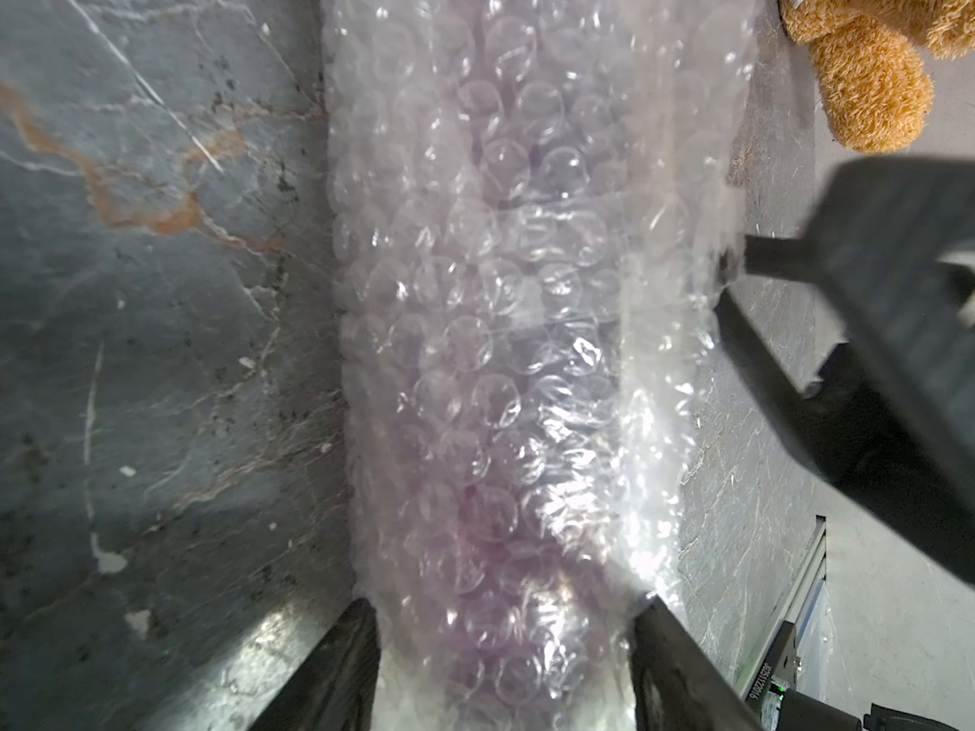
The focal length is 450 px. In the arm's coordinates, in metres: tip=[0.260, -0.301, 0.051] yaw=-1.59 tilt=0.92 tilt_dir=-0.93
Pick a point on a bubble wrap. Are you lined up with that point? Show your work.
Bubble wrap: pixel (532, 117)
Spot straight below the gripper: (501, 632)
Error right in the image ~ -0.014 m, ignoring height (the point only appears right of the landing spot because of the viewpoint)
Error up in the image ~ 0.091 m
Image right, in the arm's axes = (cos(yaw), sin(yaw)) = (cos(-1.59), sin(-1.59)) = (-0.019, -1.000)
Image up, in the arm's axes = (-sin(yaw), cos(yaw)) = (1.000, -0.019)
Move = error right * image right + error up * image up = -0.014 * (-0.019, -1.000) + 0.091 * (1.000, -0.019) = (0.091, 0.012) m
Target = tip + move = (0.260, -0.301) + (0.091, 0.012) = (0.351, -0.289) m
Distance to move = sqrt(0.091**2 + 0.012**2) = 0.092 m
Lined up (within 0.02 m)? 0.092 >= 0.02, so no
